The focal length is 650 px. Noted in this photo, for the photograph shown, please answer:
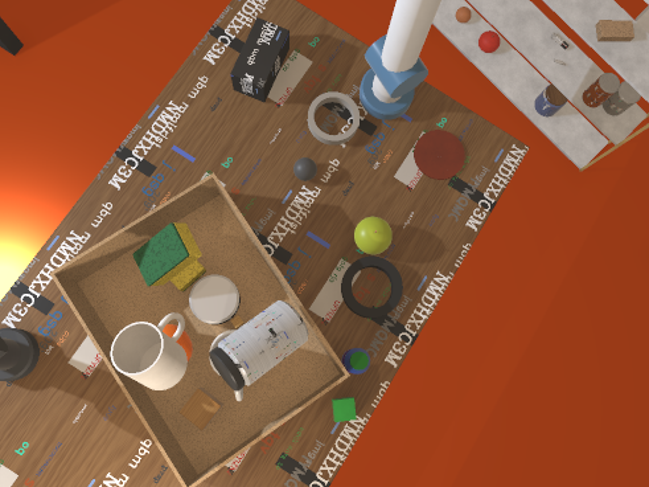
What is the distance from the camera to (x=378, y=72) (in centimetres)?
111.0

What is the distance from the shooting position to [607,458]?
2.077 metres

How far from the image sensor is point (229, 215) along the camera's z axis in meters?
1.193

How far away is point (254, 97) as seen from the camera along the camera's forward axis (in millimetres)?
1232

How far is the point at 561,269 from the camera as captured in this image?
2.182 m

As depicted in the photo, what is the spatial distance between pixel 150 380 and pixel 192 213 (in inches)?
13.05

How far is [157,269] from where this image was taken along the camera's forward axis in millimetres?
1077

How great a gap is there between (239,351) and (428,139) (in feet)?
1.818

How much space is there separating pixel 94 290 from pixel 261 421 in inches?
14.53

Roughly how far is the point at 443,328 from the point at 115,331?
124.1cm

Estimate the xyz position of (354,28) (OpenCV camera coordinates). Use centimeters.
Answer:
(10.9, -76.8, 230.1)

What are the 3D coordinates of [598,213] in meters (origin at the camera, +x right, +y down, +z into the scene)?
(0.956, -0.104, 2.225)

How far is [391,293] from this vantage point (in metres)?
1.172

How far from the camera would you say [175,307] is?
1.159 metres

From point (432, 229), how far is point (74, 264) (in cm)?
62.4

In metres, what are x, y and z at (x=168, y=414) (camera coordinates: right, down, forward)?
(-0.264, 0.291, 1.126)

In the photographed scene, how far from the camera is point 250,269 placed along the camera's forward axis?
1178mm
